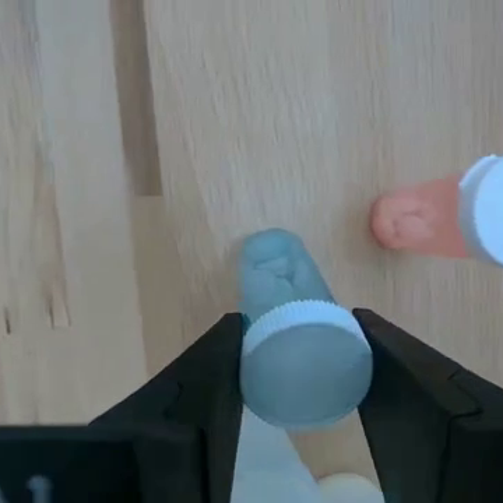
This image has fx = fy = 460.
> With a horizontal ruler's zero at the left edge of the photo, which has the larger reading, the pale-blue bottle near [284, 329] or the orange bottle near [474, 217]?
the orange bottle
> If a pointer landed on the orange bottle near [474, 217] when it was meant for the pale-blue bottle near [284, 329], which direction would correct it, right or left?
left
